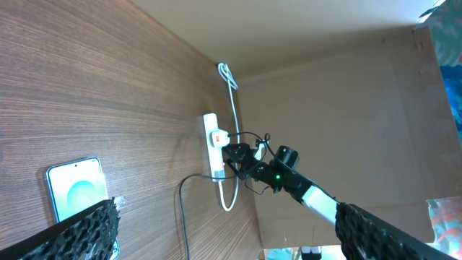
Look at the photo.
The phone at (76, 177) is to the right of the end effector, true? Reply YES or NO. NO
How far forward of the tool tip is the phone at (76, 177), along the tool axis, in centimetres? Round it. 17 centimetres
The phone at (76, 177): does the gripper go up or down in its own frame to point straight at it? down
